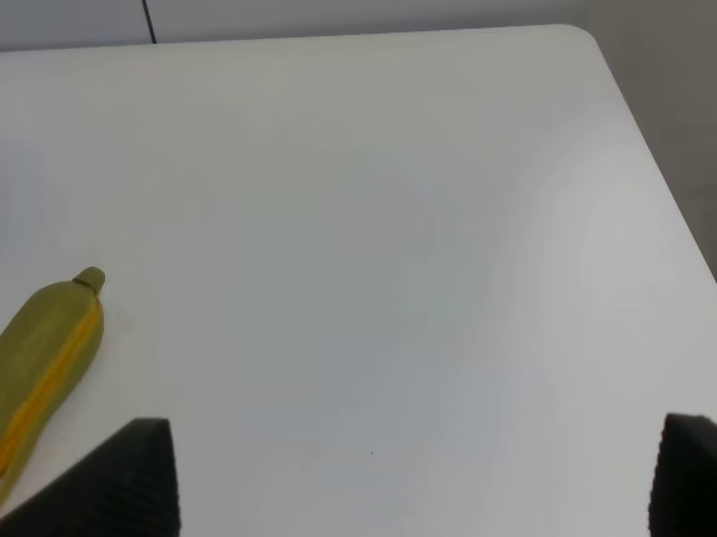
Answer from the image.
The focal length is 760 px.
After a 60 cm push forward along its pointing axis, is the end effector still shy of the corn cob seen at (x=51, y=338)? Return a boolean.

False

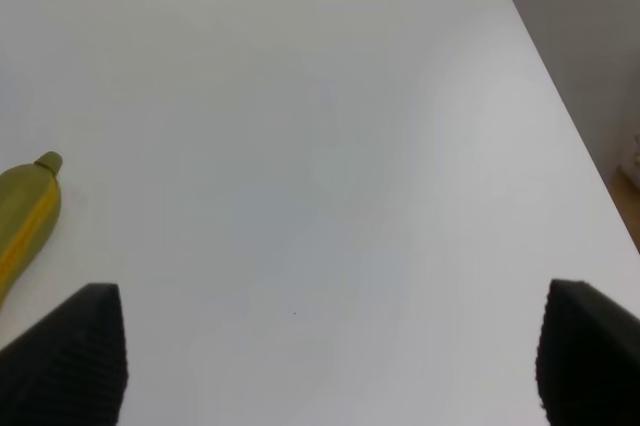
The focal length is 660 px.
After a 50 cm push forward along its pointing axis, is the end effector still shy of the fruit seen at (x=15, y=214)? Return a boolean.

False

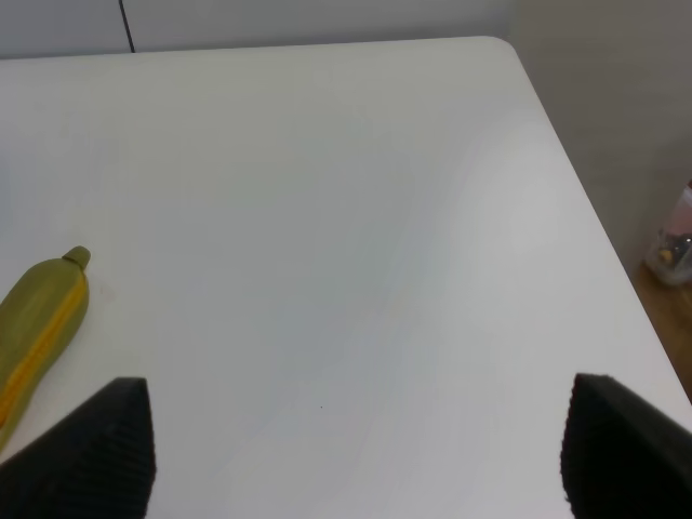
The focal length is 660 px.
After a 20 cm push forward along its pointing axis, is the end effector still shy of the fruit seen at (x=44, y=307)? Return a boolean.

True

